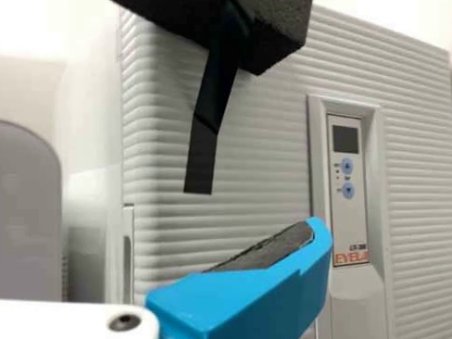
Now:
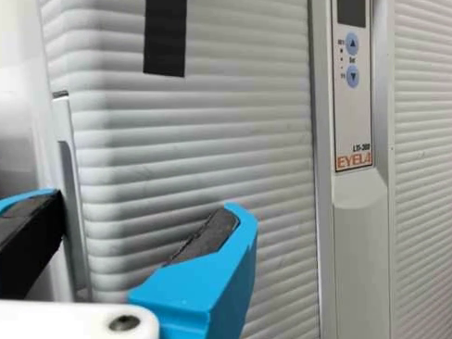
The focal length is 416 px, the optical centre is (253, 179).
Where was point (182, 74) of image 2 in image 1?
[209, 192]
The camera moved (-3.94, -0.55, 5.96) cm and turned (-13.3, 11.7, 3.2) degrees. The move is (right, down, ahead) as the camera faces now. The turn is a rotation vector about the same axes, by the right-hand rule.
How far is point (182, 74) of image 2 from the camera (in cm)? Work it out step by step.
Match in image 1: (209, 192)
Lens distortion: small
Without the rotation = (209, 192) rotated by (13.3, -11.7, -3.2) degrees = (116, 98)
Shift in x = 116 - 182 = -66 px
Pixels from centre = 116 - 253 = -137 px
Depth = (focal length * move right - pixels from centre * move ahead) / shift = (416 * (-3.94) - (-137) * 5.96) / (-66) = (-1639.04 - (-816.52)) / (-66) = -822.52 / (-66) = 12.5 cm
